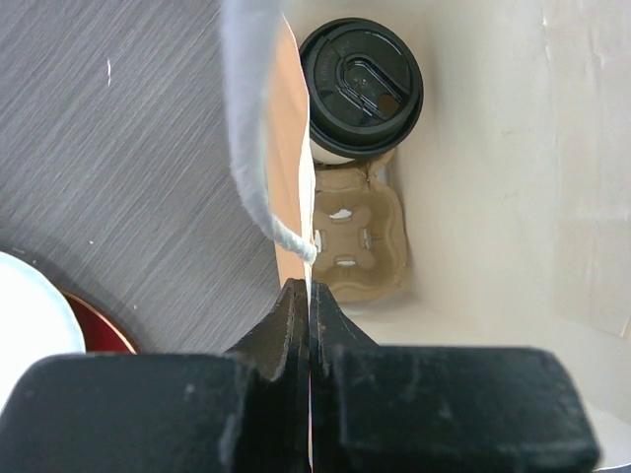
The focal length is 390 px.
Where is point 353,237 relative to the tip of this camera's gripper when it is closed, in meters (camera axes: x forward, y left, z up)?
(0.181, -0.035, 0.019)

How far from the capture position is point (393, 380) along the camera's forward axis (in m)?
0.033

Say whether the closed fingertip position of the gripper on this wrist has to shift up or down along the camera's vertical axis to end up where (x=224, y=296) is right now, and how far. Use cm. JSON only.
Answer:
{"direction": "down", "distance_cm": 3.6}

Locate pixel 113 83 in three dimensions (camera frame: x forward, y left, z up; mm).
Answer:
(356, 188, 145)

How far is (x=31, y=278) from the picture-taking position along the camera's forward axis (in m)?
0.318

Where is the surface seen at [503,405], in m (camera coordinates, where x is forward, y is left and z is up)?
(0.032, -0.015, -0.014)

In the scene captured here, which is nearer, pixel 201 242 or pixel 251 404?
pixel 251 404

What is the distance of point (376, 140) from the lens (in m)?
0.245

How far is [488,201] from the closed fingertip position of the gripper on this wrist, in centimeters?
15.2

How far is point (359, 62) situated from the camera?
0.752ft

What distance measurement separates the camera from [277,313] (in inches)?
4.12

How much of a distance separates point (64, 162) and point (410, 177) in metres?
0.314

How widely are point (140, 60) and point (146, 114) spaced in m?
0.051

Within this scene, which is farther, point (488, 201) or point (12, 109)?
point (12, 109)

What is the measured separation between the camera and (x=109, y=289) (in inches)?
14.27

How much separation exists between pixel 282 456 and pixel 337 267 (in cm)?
27.1

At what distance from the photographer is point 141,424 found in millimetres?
30

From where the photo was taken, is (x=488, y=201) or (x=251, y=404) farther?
(x=488, y=201)

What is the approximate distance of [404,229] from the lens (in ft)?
1.056

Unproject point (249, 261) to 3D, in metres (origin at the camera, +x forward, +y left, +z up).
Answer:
(0.368, 0.063, -0.022)

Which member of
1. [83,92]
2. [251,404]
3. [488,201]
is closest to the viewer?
[251,404]

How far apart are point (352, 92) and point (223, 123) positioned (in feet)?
0.564

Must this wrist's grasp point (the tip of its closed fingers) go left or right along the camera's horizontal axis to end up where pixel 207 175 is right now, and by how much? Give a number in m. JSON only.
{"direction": "left", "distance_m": 0.099}

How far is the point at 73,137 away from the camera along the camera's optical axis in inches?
14.02

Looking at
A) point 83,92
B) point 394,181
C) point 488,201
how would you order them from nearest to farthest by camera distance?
point 488,201 → point 394,181 → point 83,92

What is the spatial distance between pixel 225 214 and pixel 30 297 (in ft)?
0.581

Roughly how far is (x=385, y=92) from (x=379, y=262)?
145 millimetres
